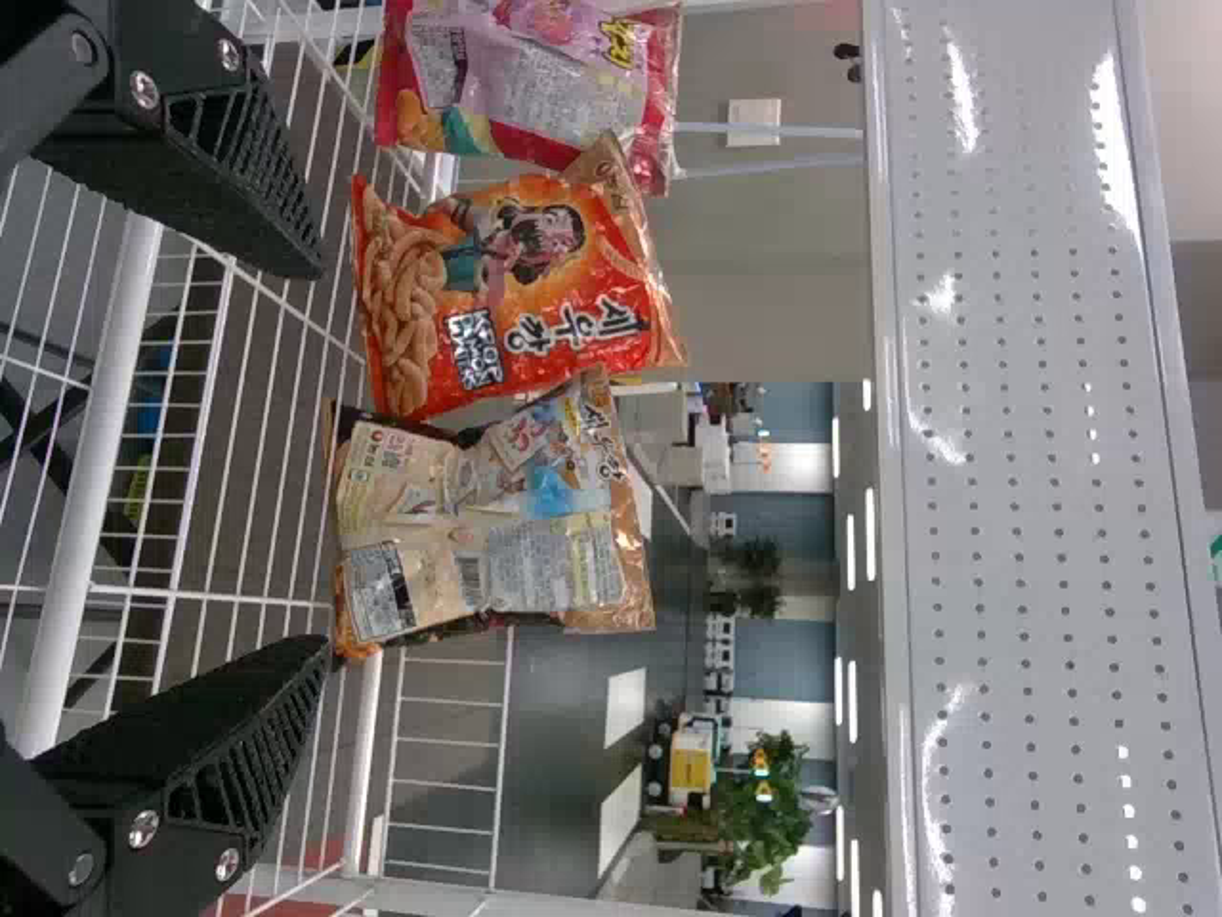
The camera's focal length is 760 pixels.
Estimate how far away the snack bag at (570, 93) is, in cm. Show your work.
True size: about 21.3 cm
Edge pixels: (380, 79), (673, 101)
Apparent size = sqrt((673 - 380)^2 + (101 - 79)^2) = 294 px
Distance = focal length * true size / apparent size = 760 * 21.3 / 294 = 55.1 cm
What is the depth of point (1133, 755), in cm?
43.0
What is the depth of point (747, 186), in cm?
169.7
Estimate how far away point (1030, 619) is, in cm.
45.8
